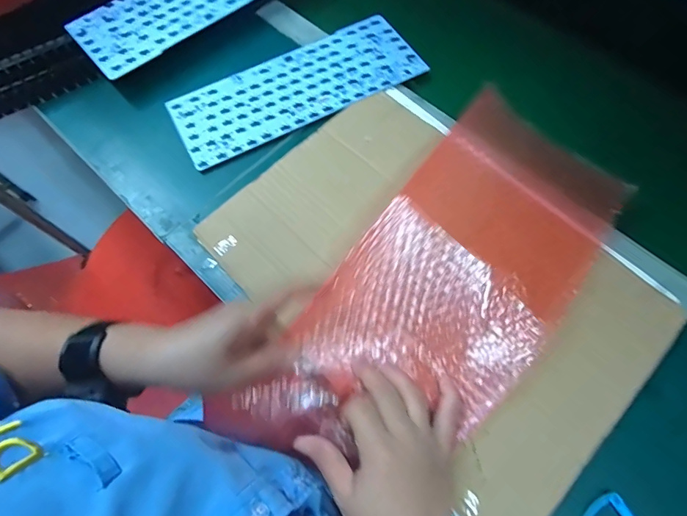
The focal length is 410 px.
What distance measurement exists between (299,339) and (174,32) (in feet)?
1.380

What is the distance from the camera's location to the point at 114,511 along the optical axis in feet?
0.693

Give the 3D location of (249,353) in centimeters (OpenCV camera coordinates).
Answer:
(-7.7, 7.8, 33.7)

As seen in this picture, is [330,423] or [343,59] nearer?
[330,423]

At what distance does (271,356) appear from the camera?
0.346m

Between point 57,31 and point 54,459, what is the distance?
1.902 feet

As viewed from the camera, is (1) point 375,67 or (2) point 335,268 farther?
(1) point 375,67

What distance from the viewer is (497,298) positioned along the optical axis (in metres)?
0.365

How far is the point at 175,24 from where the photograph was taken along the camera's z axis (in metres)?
0.516

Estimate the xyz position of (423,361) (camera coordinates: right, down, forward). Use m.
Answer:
(0.072, 0.093, 0.370)

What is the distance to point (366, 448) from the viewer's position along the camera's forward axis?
31.3cm

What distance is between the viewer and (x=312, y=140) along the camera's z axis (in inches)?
18.85

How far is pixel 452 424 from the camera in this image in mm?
342

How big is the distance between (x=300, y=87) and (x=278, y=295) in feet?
0.961

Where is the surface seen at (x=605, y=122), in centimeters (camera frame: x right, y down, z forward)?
(36.2, -18.7, 56.6)

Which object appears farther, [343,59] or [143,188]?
[343,59]

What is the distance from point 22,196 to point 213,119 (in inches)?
45.30

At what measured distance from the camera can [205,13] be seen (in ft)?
1.727

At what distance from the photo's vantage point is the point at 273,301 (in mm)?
350

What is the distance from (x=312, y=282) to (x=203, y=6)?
415mm

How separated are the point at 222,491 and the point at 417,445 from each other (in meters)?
0.140

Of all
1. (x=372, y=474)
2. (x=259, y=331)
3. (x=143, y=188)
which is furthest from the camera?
(x=143, y=188)

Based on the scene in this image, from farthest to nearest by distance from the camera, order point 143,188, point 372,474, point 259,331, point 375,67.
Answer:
point 375,67 > point 143,188 > point 259,331 > point 372,474
